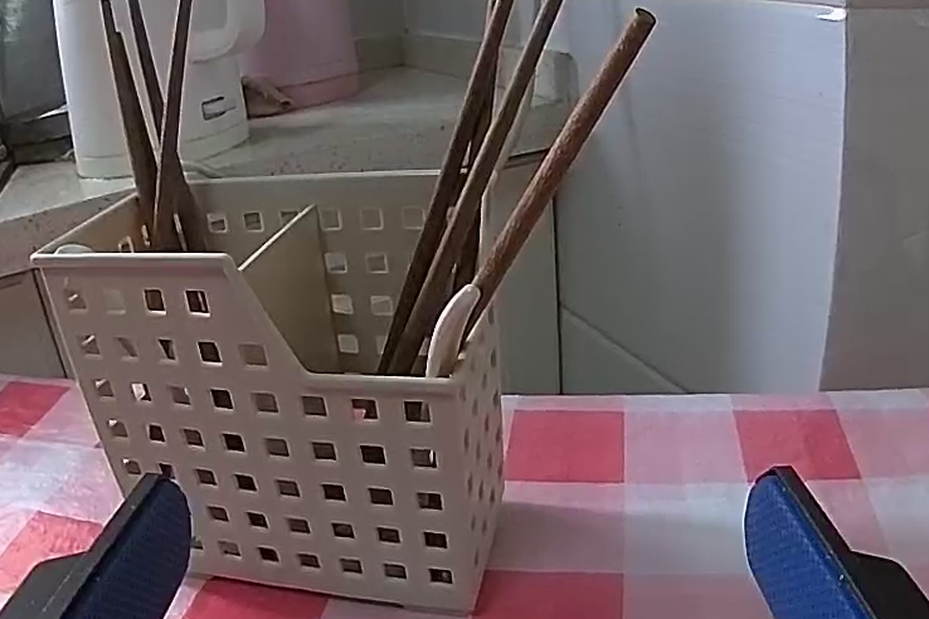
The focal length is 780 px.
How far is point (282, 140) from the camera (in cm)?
60.2
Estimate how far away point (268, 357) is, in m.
0.23
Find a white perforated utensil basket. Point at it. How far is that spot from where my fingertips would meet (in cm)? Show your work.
Where the fingertips would meet: pixel (475, 493), depth ≈ 12.9 cm
White perforated utensil basket: pixel (335, 483), depth ≈ 25.1 cm
Forward = object depth − fingertip depth = 25.1 − 12.9 = 12.2 cm
Right of the fingertips ≈ -4.6 cm
Down from the fingertips ≈ 3.1 cm
Distance = √(forward² + right² + down²) = √(12.2² + (-4.6)² + 3.1²) = 13.4 cm
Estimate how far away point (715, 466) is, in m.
0.34
